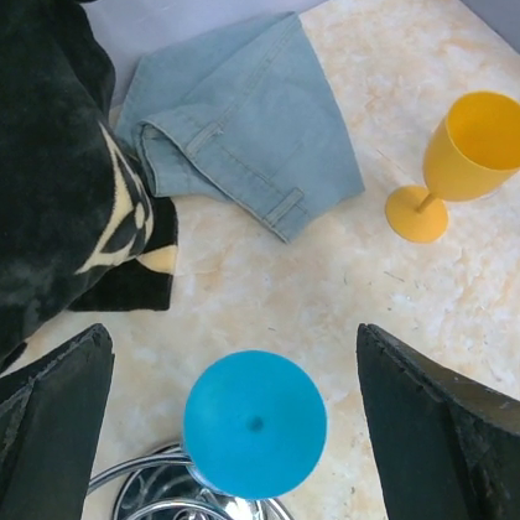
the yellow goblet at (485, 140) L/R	Right
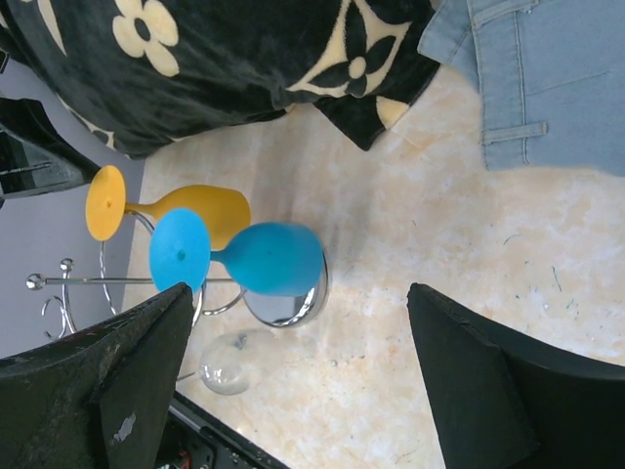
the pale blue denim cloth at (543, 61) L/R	Right
